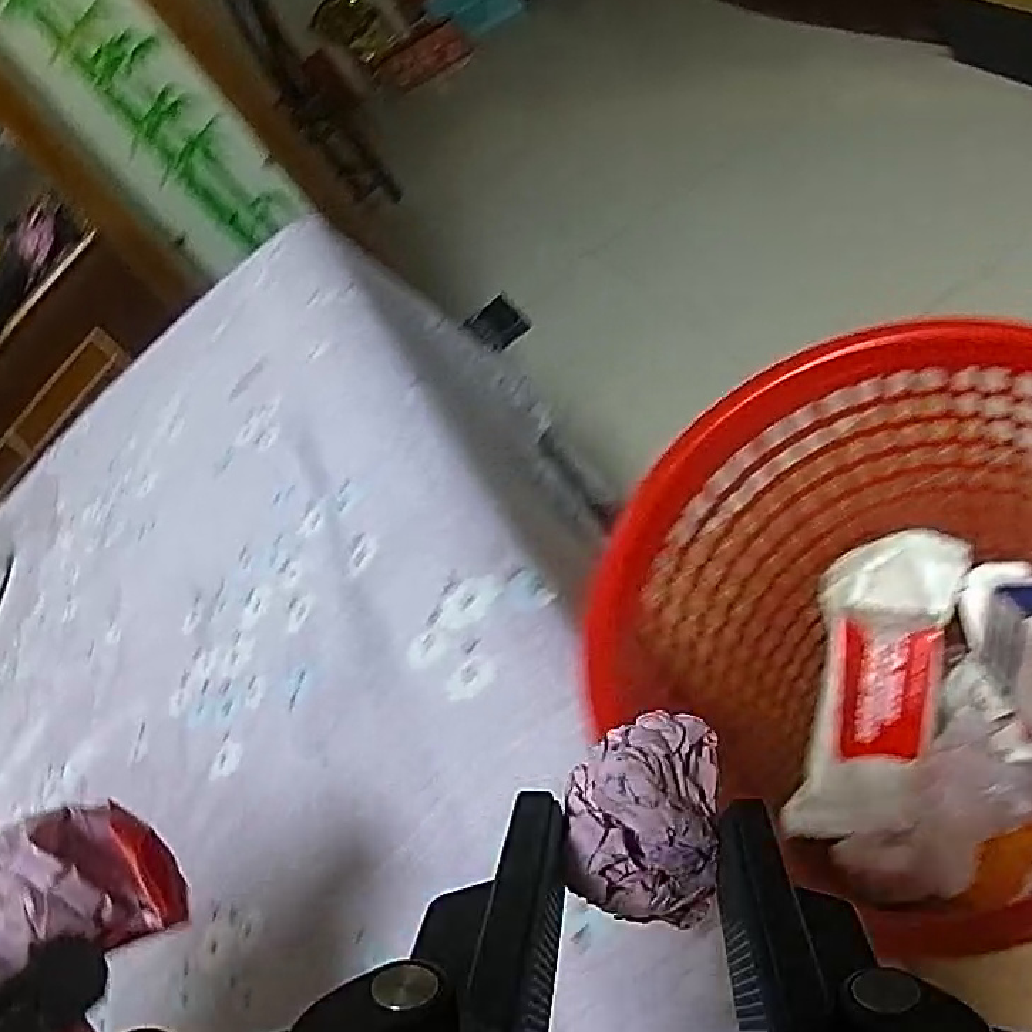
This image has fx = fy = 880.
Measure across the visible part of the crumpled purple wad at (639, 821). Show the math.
Actual size ≈ 3.1 cm
Edges: (633, 921), (647, 714)
Size in pixels = sqrt((647 - 633)^2 + (921 - 714)^2) = 207 px
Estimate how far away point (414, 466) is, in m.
0.416
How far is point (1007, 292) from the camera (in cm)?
133.4
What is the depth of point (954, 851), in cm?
29.8
